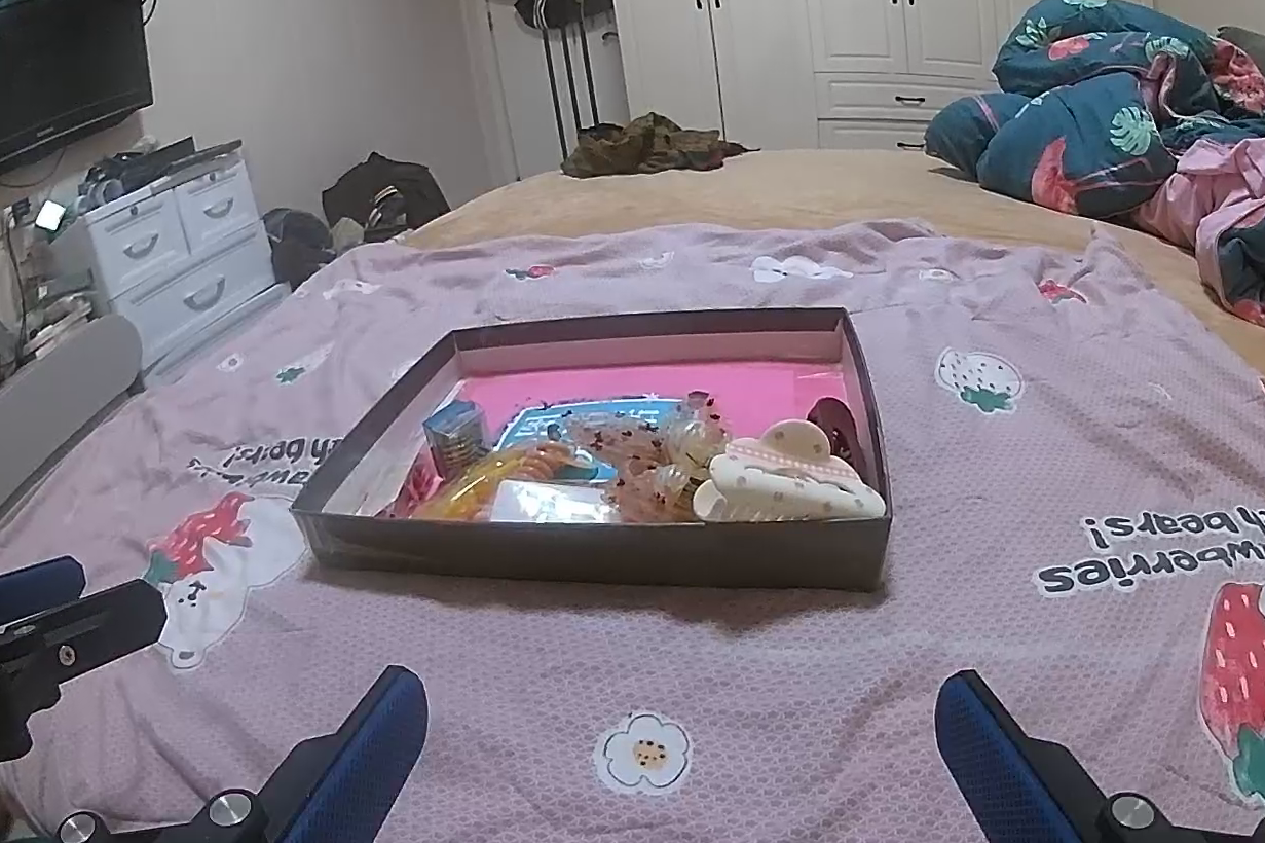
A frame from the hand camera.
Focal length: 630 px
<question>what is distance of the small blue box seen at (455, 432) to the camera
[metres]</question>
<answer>0.329 m.</answer>
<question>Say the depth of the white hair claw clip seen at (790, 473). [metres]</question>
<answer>0.256 m.</answer>
